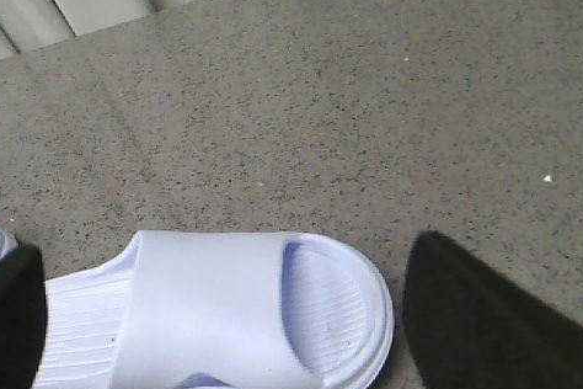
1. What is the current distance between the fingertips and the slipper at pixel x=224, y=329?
~18 centimeters
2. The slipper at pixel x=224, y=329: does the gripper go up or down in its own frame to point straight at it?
down
